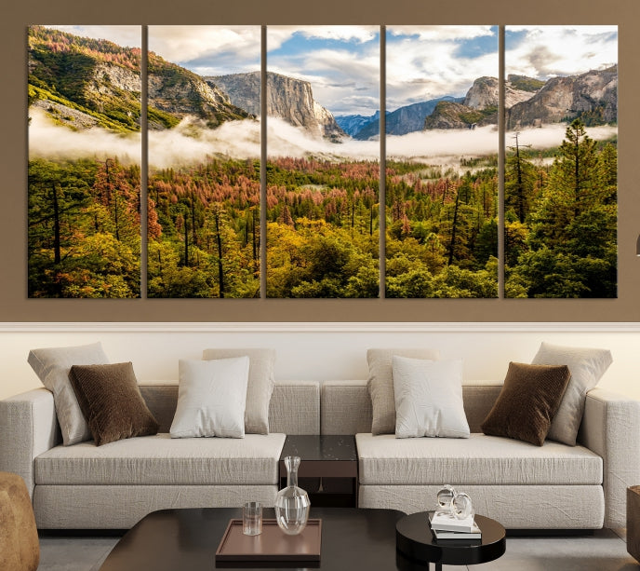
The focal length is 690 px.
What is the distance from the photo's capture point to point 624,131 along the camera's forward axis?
5035mm

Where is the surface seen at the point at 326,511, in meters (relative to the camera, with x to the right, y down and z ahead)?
(0.03, 1.04, 3.17)

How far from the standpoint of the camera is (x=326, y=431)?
14.5 ft

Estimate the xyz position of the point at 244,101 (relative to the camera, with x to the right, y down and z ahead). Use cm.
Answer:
(-56, -135, 504)

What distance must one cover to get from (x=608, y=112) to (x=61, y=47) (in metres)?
4.04

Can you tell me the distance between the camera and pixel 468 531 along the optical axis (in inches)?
105

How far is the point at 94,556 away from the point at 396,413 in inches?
72.7

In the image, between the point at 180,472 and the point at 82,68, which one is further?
the point at 82,68

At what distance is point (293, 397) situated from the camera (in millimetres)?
4441

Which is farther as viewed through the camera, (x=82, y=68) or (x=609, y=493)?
(x=82, y=68)

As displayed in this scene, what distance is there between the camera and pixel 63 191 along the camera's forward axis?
501cm

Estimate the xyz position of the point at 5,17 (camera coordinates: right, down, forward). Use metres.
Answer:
(-2.30, -1.96, 5.01)

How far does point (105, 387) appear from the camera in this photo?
13.2 feet

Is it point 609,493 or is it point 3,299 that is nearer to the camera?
point 609,493

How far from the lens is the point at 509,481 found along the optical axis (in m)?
3.68

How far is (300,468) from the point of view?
147 inches

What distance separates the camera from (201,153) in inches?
198

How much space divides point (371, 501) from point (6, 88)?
3885mm

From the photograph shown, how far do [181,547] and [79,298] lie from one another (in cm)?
274

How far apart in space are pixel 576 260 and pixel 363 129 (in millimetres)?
1826

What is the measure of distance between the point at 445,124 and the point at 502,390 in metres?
2.02
